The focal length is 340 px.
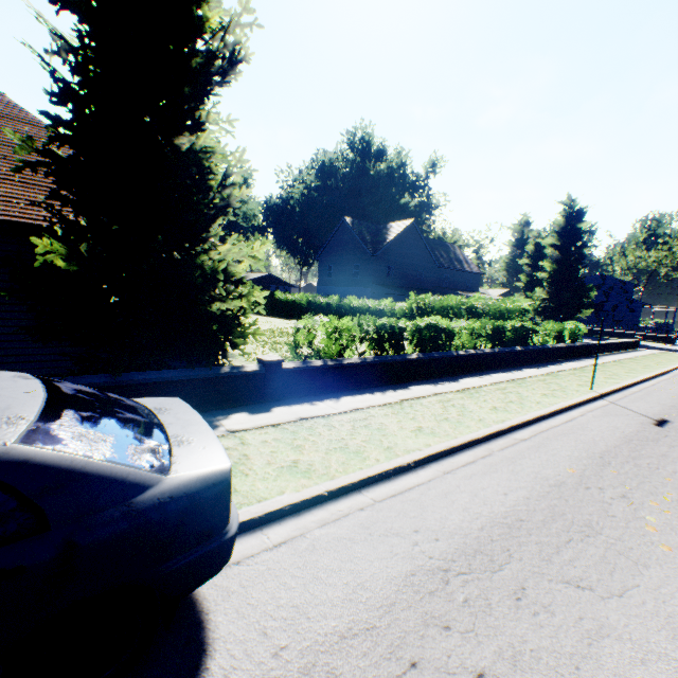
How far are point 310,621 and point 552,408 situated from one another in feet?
25.4

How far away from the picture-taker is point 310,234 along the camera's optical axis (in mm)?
52250

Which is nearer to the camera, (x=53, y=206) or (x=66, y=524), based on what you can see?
(x=66, y=524)

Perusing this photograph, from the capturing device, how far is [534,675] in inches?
88.6

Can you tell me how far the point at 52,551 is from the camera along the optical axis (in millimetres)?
1712

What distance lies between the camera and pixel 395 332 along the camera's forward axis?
418 inches

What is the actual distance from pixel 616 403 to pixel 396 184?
49588 mm

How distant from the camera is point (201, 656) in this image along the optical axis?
7.31 feet

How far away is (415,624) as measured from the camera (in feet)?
8.37

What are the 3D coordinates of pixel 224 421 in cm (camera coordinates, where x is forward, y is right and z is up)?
(592, -201, -143)

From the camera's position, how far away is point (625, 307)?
5409 cm

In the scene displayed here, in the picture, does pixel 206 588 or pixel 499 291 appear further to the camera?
pixel 499 291

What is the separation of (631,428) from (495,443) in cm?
385

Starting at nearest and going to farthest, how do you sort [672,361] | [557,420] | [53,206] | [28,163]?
[28,163]
[53,206]
[557,420]
[672,361]

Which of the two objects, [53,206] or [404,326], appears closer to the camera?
[53,206]

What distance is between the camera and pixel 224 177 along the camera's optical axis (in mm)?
6695

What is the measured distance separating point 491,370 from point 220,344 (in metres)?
10.1

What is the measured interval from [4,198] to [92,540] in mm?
9447

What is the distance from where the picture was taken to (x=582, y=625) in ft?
8.64

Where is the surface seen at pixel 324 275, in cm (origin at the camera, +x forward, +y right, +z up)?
(4194, -177, 780)

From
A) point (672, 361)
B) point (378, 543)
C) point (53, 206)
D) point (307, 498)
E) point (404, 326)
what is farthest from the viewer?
point (672, 361)

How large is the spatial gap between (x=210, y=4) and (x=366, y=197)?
50412 mm

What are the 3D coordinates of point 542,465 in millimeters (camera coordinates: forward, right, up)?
(5336, 3210, -1993)
